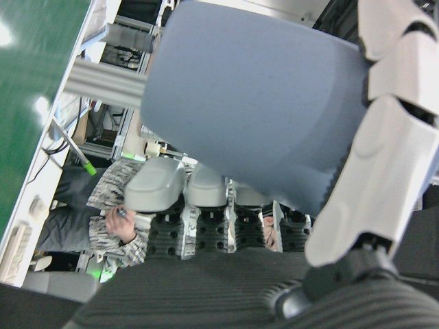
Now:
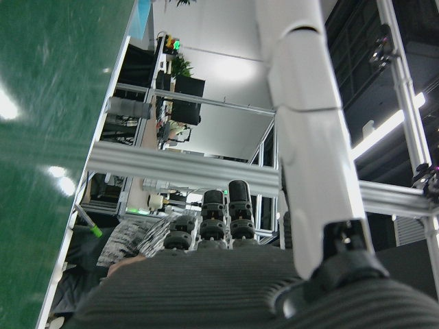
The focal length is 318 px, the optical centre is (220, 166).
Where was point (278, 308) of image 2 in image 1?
on the gripper
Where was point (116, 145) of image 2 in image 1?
[109, 66]
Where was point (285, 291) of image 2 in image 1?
on the gripper
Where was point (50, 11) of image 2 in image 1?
out of view
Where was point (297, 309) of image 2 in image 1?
on the gripper
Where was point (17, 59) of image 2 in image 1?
out of view
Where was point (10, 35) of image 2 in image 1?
out of view
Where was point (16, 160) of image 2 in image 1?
out of view
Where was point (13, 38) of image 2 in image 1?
out of view
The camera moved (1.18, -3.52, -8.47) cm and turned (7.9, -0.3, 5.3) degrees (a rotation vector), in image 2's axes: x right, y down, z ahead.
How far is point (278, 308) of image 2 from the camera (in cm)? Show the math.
Same point in image 1: it moves with the camera, so can't triangulate
Depth ~ 11.8 cm
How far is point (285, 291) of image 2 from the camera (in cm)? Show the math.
Same point in image 1: it moves with the camera, so can't triangulate
Depth ~ 12.5 cm
